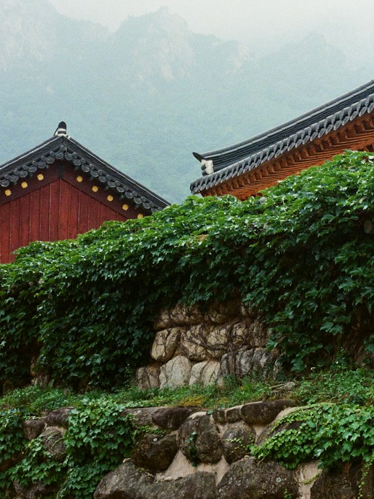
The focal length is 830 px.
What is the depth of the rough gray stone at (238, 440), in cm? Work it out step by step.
Edge pixels: (234, 423), (234, 461)
Actual span: about 32.6 cm
Span in pixels = 461 - 423 = 38 px
Depth = focal length * actual span / span in pixels = 830 * 32.6 / 38 = 712.1 cm
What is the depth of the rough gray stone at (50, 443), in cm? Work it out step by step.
Edge pixels: (58, 426), (58, 460)
Actual span: about 36.8 cm
Span in pixels = 460 - 426 = 34 px
Depth = focal length * actual span / span in pixels = 830 * 36.8 / 34 = 898.4 cm
